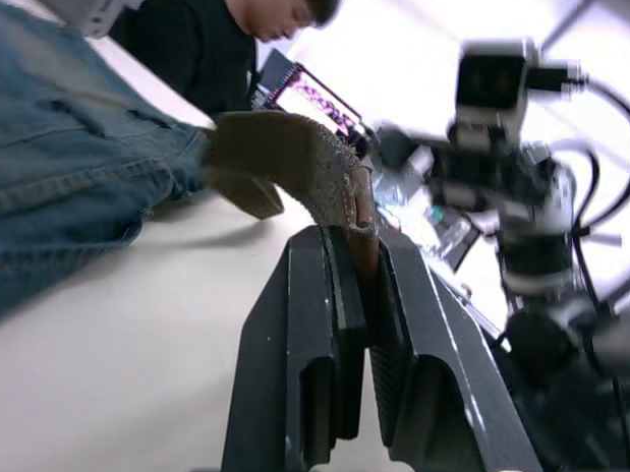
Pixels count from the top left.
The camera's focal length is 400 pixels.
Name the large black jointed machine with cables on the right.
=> A robot arm.
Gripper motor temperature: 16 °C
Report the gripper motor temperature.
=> 16 °C
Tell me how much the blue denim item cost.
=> Can't tell from the photo.
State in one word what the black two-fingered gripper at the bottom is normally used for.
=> Grasping
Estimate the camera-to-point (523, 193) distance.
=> 10.0 inches
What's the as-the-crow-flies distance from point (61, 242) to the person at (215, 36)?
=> 32.9 inches
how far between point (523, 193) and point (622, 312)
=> 7.5 inches
